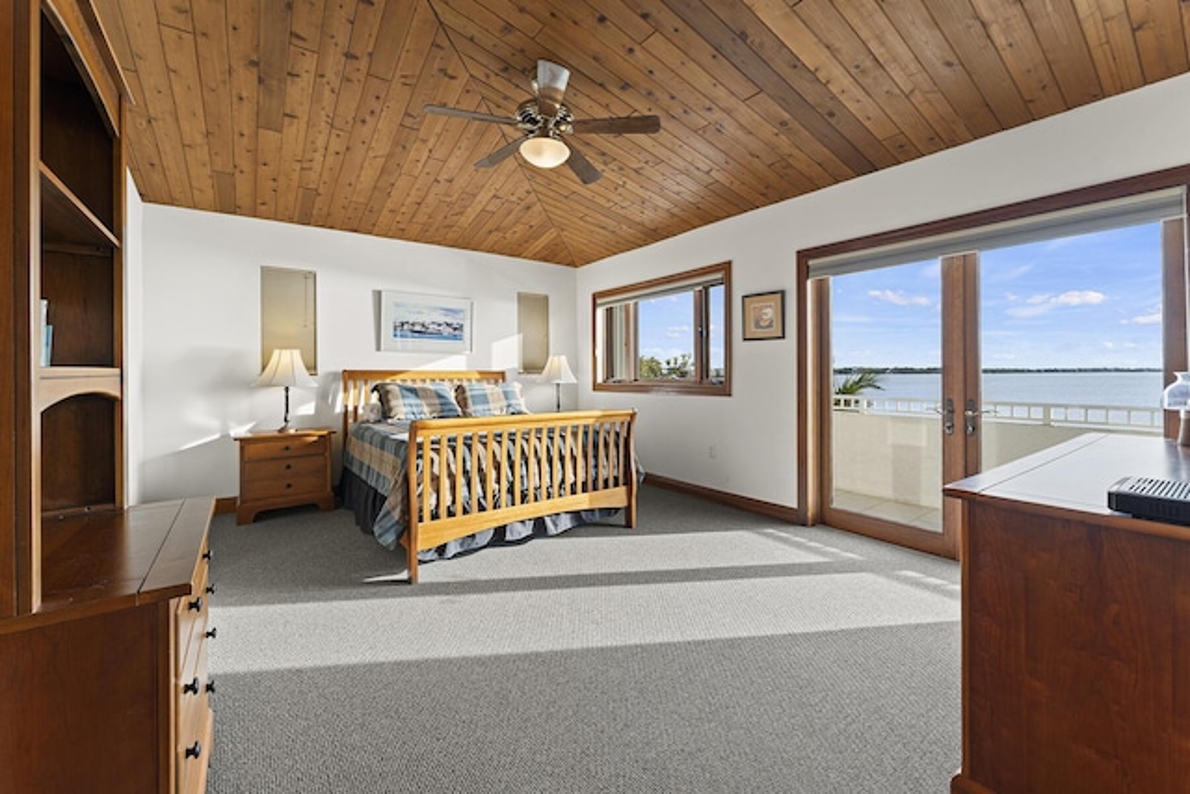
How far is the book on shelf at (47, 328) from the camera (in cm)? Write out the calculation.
Edge pixels: (46, 299), (46, 367)
Physical size ≈ 18.8 cm
Size in pixels = 367 − 299 = 68 px
Focal length ≈ 520 px
Depth = focal length × physical size / size in pixels = 520 × 18.8 / 68 = 143.8 cm
